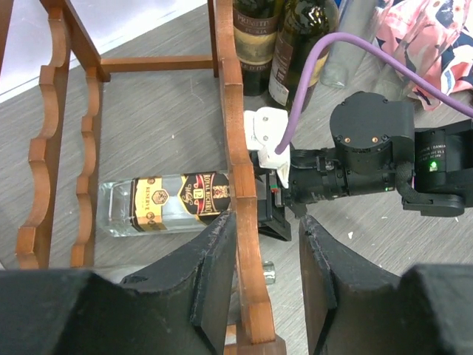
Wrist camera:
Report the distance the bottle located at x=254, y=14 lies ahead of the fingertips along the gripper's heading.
33.3 cm
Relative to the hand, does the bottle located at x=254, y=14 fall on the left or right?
Left
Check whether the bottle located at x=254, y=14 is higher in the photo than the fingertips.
Yes
